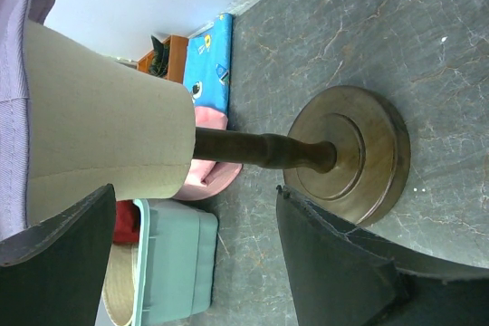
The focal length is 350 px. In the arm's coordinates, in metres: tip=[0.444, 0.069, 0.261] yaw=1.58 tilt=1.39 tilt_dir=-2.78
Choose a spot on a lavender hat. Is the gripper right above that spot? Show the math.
Lavender hat: pixel (0, 73)
Where the gripper would land: right of the image
Gap right in the image ≈ -0.015 m
Gap up in the image ≈ 0.045 m
Image right, in the arm's axes = (cos(yaw), sin(yaw)) = (cos(1.58), sin(1.58)) = (-0.009, 1.000)
Image up, in the arm's axes = (-sin(yaw), cos(yaw)) = (-1.000, -0.009)
Move = gap right · image right + gap up · image up = -0.015 · (-0.009, 1.000) + 0.045 · (-1.000, -0.009) = (-0.045, -0.015) m
New position = tip + move = (0.444, 0.069) + (-0.045, -0.015) = (0.399, 0.054) m
Distance to move = √((-0.045)² + (-0.015)²) = 0.047 m
Lined up (within 0.02 m)? 0.047 ≥ 0.02, so no
